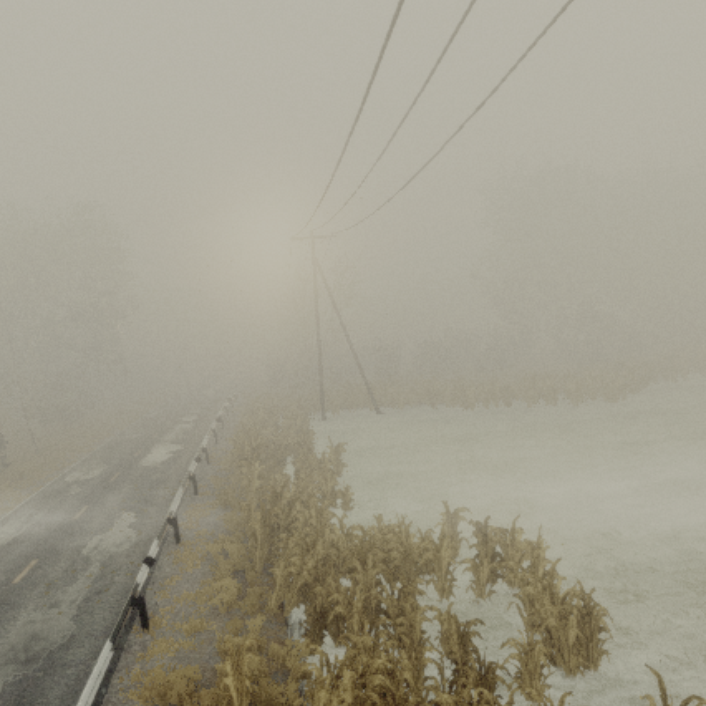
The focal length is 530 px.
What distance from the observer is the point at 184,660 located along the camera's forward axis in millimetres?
9926

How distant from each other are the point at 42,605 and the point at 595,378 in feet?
99.9

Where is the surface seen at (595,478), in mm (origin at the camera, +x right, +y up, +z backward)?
(8750, -4717, -20518)

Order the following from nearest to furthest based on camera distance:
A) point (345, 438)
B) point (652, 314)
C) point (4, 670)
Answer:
point (4, 670) < point (345, 438) < point (652, 314)

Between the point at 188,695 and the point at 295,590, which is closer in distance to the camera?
the point at 188,695

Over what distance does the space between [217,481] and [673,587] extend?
51.0 ft

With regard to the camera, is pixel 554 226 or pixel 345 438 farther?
pixel 554 226

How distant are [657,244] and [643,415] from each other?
83.0 feet

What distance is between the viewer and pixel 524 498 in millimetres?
19211

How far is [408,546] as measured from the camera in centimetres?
1254

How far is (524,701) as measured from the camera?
9.12 m

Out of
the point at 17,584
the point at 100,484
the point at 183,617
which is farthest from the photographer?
the point at 100,484

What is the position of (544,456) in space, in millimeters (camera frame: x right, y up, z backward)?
(8055, -4591, -23819)

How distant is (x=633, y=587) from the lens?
12.8 meters

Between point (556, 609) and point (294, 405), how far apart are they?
2969 cm

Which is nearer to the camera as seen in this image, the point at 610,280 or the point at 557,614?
the point at 557,614

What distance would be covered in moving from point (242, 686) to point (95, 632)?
5.21 meters

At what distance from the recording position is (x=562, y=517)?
1714 cm

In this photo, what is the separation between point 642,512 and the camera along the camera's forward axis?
669 inches
